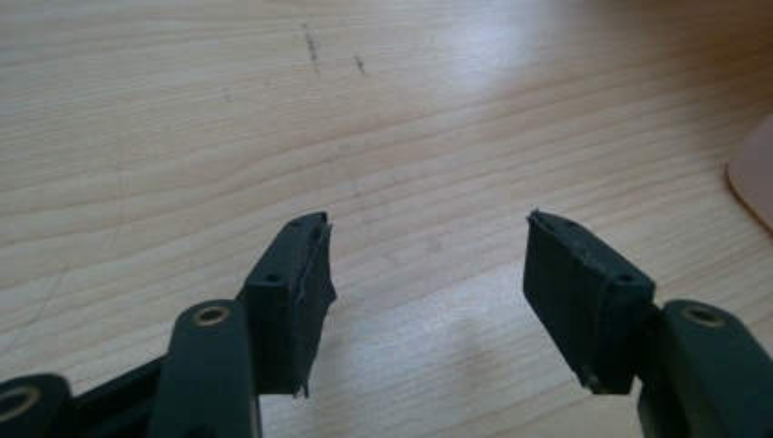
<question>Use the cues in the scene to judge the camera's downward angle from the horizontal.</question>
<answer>59 degrees</answer>
